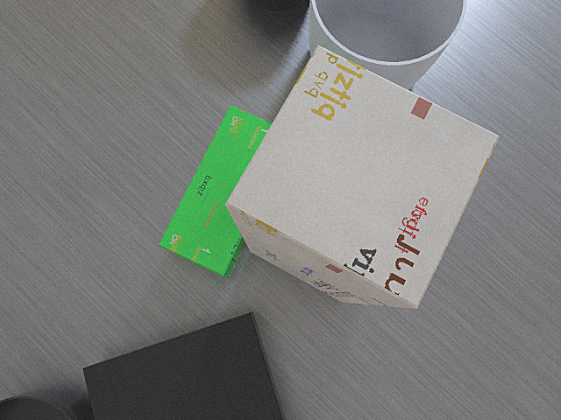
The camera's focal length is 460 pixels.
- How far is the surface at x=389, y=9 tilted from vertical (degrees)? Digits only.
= 9
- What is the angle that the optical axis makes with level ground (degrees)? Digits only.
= 79
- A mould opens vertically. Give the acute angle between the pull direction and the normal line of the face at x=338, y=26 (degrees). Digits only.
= 0
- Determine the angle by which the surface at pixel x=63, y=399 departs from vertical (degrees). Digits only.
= 2
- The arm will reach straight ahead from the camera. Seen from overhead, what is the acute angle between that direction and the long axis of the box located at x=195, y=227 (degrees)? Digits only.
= 21
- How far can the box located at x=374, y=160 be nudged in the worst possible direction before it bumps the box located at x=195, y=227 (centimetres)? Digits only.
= 0.6
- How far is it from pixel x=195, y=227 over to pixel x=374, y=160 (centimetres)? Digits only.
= 15.2
